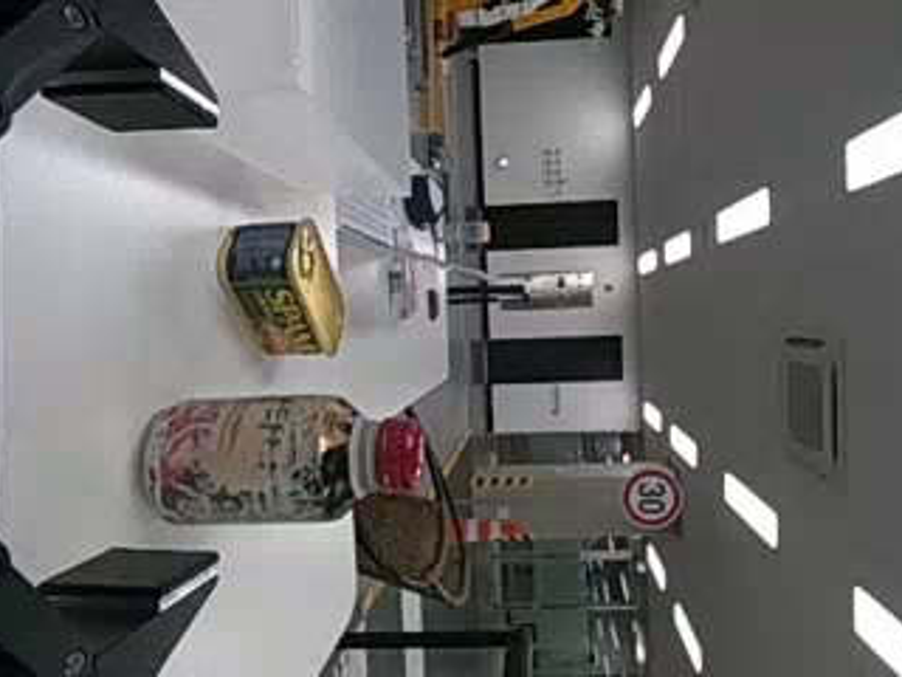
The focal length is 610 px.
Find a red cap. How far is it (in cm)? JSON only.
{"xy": [401, 432], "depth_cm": 30.7}
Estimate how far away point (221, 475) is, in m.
0.289
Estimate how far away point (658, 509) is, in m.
4.692
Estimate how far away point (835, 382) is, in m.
3.523
